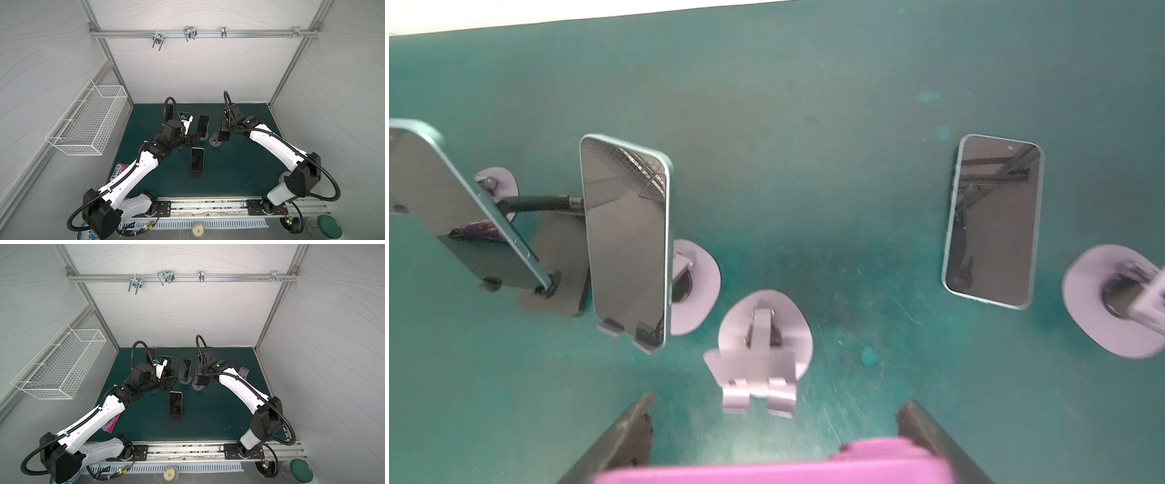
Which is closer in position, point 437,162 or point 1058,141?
point 437,162

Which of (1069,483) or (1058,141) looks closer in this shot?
(1069,483)

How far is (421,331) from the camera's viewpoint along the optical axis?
34.1cm

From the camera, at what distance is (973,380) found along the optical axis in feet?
0.904

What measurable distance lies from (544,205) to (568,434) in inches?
7.87

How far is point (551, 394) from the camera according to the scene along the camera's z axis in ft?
1.023

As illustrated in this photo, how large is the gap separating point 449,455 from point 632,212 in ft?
1.022

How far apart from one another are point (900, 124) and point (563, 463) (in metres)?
0.443

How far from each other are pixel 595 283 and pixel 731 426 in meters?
0.163

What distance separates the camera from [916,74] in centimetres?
34.6

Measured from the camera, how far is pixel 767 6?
1.278 feet

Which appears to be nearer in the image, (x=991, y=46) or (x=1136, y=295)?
(x=1136, y=295)

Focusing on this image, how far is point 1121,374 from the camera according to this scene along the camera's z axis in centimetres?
26.4

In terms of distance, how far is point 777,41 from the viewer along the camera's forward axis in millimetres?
376

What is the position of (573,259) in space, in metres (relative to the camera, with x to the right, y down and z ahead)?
(-0.209, 0.017, 0.333)

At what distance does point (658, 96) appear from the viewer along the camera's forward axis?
1.235ft

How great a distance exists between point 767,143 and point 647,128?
0.461 ft

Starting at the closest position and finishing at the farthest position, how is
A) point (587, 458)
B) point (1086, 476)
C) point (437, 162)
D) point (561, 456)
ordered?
point (587, 458)
point (437, 162)
point (1086, 476)
point (561, 456)

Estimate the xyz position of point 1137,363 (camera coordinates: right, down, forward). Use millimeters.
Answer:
(291, 93, 265)

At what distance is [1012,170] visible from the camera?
0.996ft

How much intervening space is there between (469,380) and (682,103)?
13.59 inches

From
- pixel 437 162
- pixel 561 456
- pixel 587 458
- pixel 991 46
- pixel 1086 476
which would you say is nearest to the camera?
pixel 587 458

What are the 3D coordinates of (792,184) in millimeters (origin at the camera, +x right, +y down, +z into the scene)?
(17, -56, 333)
